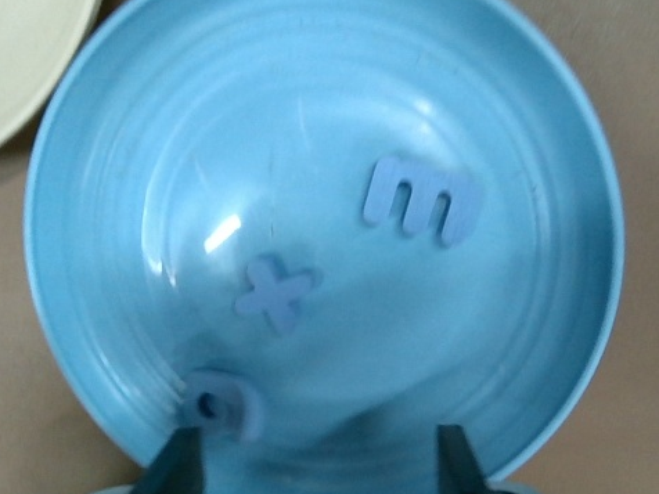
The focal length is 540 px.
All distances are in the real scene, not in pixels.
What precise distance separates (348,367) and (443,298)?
0.045 meters

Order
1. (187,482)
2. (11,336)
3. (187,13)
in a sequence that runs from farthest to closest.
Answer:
(11,336), (187,13), (187,482)

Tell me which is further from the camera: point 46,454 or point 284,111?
point 46,454

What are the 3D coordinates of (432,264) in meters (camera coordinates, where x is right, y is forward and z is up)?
(0.037, 0.191, -0.006)

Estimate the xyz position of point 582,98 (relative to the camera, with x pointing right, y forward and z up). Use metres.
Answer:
(0.074, 0.154, 0.044)

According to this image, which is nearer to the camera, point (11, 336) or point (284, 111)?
point (284, 111)

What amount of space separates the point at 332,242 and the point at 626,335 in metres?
0.115

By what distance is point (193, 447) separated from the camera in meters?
0.146

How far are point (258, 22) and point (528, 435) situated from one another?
165 mm

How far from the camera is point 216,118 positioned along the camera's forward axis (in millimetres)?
195

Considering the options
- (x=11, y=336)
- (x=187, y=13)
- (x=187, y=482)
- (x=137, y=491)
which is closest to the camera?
(x=137, y=491)

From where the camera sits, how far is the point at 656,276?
0.188 m

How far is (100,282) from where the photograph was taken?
20.2 cm

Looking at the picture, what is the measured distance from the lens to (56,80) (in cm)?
17.6

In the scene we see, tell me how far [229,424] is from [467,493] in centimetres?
11.4

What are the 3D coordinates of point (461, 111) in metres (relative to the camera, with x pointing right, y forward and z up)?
(0.044, 0.178, 0.046)

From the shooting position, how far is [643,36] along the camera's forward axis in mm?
175

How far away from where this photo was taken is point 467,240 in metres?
0.188

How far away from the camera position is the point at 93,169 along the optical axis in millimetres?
194

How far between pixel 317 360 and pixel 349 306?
0.082ft

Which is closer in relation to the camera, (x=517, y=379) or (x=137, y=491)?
(x=137, y=491)

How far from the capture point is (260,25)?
0.593 ft

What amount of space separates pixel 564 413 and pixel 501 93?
10.6 cm
